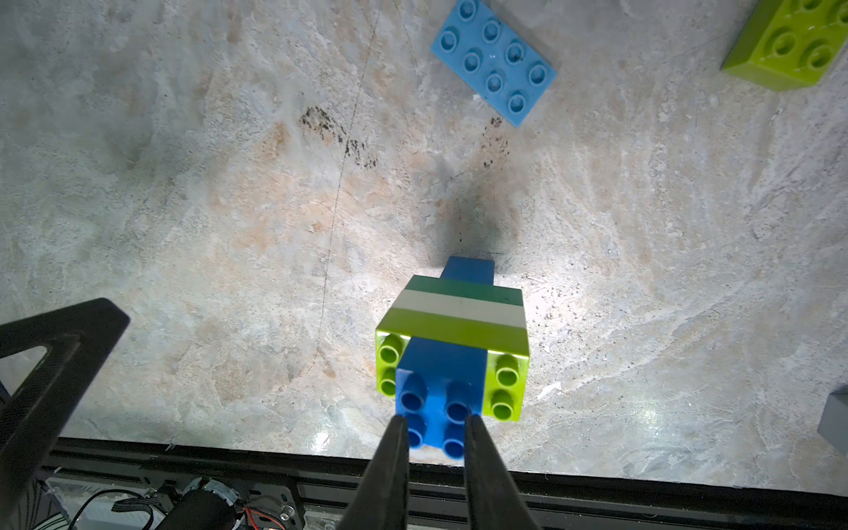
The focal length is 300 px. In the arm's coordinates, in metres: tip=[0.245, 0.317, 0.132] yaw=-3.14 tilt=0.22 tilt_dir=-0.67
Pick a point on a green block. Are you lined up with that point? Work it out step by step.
Green block: pixel (508, 369)
Where the gripper would land: (438, 409)
Offset right in the image: about 0.024 m
Offset up in the image: about 0.006 m
Image right, in the arm's axes = (cos(yaw), sin(yaw)) = (cos(-3.14), sin(-3.14)) = (-1.000, -0.002)
Image up, in the arm's axes = (-sin(yaw), cos(yaw)) = (0.002, -1.000)
Move = offset right * image right + offset up * image up = 0.024 * (-1.000, -0.002) + 0.006 * (0.002, -1.000) = (-0.024, -0.006) m
Goal = tip + move = (0.245, 0.317) + (-0.024, -0.006) = (0.221, 0.311) m
Length of the move = sqrt((-0.024)^2 + (-0.006)^2) = 0.025 m
Lined up (within 0.02 m)? 0.025 >= 0.02, so no
